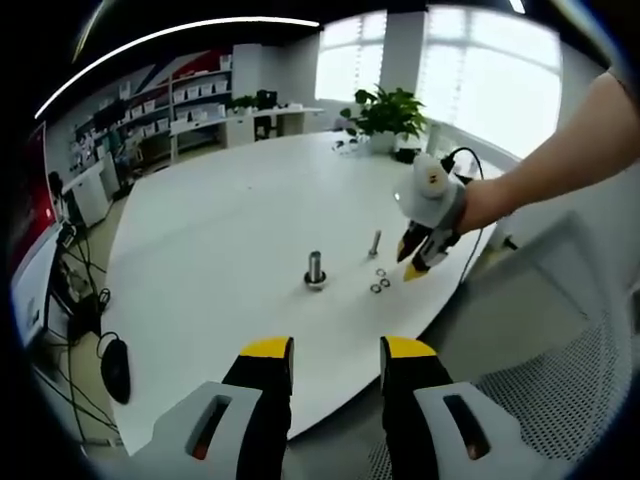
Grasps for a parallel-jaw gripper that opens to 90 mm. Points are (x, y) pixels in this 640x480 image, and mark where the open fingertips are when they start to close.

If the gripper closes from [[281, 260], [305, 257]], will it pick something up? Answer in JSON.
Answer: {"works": false, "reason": "misses"}

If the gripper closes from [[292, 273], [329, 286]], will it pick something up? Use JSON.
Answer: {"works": false, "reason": "misses"}

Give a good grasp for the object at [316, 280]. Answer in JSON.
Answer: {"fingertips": [[301, 266], [329, 272]]}

